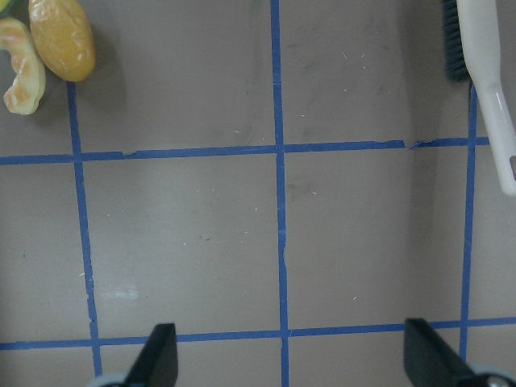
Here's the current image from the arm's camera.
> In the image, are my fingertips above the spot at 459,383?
yes
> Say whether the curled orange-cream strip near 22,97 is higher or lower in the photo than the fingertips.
higher
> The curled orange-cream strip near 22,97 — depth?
40.1cm
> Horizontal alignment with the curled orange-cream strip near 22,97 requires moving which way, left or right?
left
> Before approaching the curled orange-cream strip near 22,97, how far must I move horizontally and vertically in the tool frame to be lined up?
left 27.0cm, up 13.7cm
